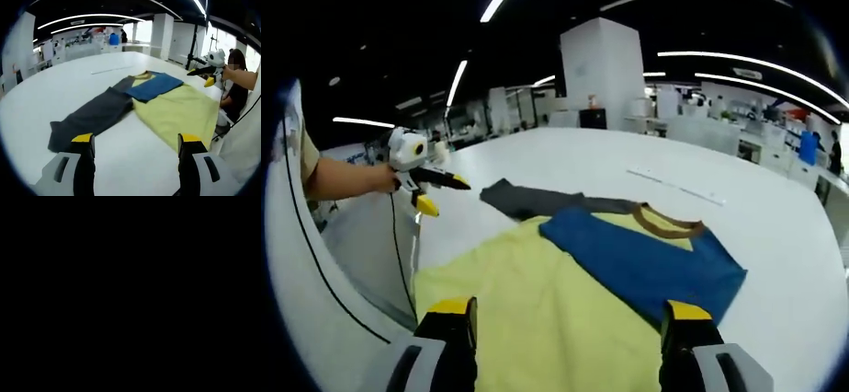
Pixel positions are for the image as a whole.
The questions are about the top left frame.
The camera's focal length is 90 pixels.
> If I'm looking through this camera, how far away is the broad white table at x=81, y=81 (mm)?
Approximately 398 mm.
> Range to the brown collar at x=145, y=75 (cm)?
Maybe 45.6 cm.
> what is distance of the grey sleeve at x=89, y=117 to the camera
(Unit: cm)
Roughly 22.5 cm.
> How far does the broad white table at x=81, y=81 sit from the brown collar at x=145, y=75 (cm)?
I get 32.8 cm.
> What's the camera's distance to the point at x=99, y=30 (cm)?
Looks like 452.2 cm.
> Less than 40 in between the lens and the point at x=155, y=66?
Yes.
